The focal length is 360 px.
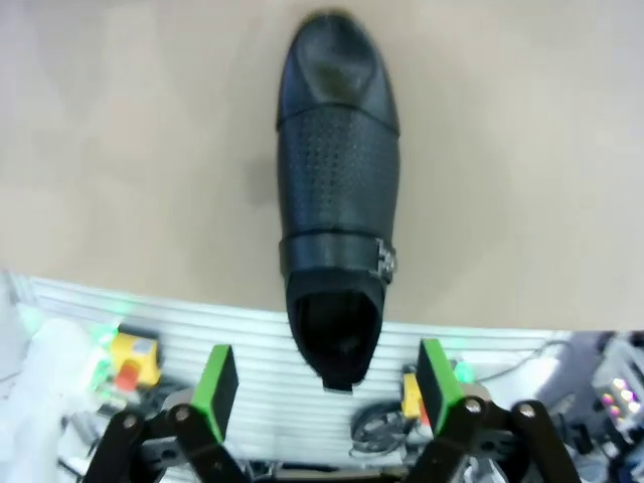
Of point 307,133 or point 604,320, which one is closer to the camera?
point 307,133

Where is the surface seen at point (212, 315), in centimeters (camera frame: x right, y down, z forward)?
(-16.6, 10.1, 53.9)

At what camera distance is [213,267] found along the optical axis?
324mm

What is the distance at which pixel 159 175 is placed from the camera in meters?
0.275

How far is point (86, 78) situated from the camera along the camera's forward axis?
226mm

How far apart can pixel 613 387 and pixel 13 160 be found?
2902mm

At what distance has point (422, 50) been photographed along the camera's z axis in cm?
22.8

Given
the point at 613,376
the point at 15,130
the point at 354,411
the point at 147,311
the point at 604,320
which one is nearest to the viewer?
the point at 15,130

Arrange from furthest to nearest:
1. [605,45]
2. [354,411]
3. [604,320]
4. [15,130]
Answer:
[354,411]
[604,320]
[15,130]
[605,45]

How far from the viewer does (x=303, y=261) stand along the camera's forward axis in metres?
0.221

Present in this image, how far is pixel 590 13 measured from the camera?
197mm

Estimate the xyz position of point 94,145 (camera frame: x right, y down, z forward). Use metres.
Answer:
(-0.190, -0.087, 0.257)

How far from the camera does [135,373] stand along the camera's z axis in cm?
50.3

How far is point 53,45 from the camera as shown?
0.206 metres

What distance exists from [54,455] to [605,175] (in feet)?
2.647

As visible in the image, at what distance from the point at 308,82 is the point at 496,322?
320 mm

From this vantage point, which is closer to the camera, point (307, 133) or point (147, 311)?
point (307, 133)

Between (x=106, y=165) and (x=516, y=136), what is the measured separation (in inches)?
13.55

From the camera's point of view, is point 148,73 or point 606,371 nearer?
point 148,73

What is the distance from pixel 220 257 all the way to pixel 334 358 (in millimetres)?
136

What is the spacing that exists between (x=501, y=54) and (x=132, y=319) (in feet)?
2.009

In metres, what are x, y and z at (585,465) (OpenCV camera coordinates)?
(1.737, 1.419, 1.623)

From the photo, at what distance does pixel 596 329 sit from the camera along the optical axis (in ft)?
1.290
